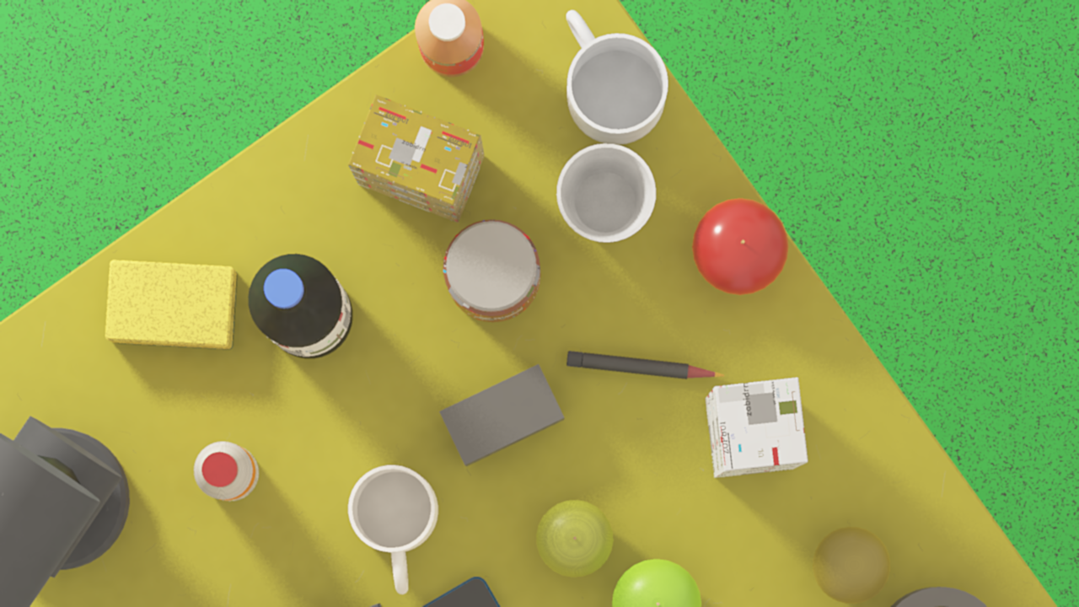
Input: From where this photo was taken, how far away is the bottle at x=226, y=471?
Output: roughly 304 cm
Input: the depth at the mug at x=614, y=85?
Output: roughly 316 cm
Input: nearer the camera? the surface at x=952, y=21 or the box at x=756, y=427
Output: the box at x=756, y=427
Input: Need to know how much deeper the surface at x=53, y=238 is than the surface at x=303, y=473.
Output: roughly 81 cm
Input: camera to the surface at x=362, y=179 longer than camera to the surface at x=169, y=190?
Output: nope
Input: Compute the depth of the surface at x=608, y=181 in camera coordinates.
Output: roughly 315 cm
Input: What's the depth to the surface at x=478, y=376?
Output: roughly 315 cm
